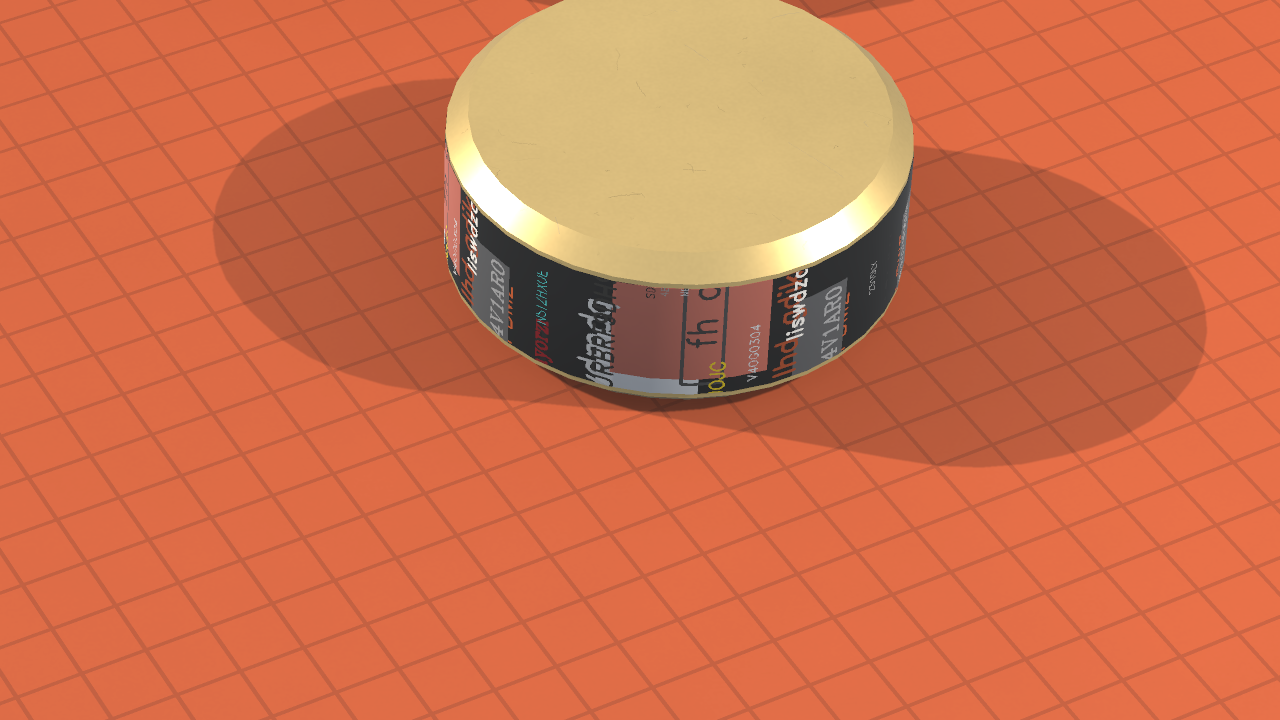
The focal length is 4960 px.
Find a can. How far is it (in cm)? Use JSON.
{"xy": [677, 193], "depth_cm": 87.9}
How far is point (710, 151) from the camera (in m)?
0.89
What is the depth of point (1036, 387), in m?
0.90
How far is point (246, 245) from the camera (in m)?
0.92
